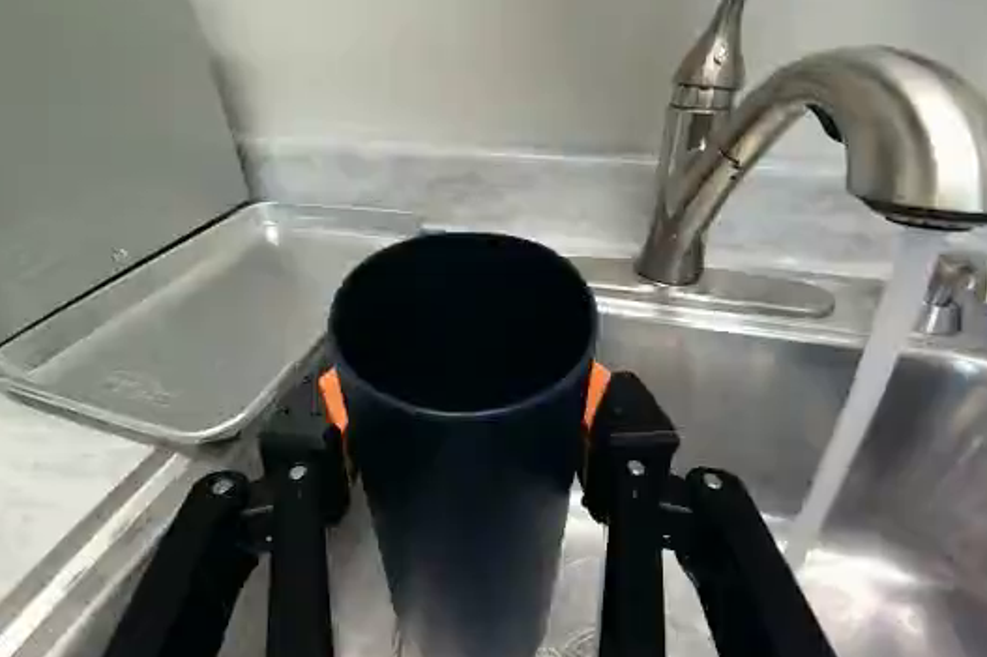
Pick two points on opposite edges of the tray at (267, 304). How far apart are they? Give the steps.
Real size ≈ 33.8 cm
Edges: (76, 412), (416, 221)
Size in pixels = √((416 - 76)² + (412 - 221)²) = 390 px
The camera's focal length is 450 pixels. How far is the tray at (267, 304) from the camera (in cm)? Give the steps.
Depth = focal length × real size / size in pixels = 450 × 33.8 / 390 = 39.0 cm
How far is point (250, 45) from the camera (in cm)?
51.9
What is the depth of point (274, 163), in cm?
56.0
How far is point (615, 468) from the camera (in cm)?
12.2
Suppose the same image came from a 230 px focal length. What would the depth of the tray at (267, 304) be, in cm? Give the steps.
Depth = focal length × real size / size in pixels = 230 × 33.8 / 390 = 19.9 cm
